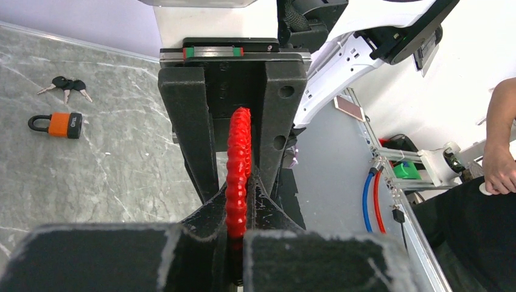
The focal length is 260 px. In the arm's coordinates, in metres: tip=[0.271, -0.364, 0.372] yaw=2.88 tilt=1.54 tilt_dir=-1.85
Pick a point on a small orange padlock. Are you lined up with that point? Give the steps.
Small orange padlock: at (65, 126)
Going straight down, the gripper lands at: (152, 281)
Error right in the image ~ -0.201 m
Error up in the image ~ 0.214 m
Image right, in the arm's axes = (cos(yaw), sin(yaw)) = (cos(2.88), sin(2.88)) = (-0.966, 0.259)
Image up, in the arm's axes = (-sin(yaw), cos(yaw)) = (-0.259, -0.966)
Move = error right * image right + error up * image up = -0.201 * (-0.966, 0.259) + 0.214 * (-0.259, -0.966) = (0.139, -0.259) m
Target = tip + move = (0.271, -0.364) + (0.139, -0.259) = (0.410, -0.623) m
Distance to move = sqrt(0.139**2 + (-0.259)**2) = 0.294 m
Lined up (within 0.02 m)? 0.294 >= 0.02, so no
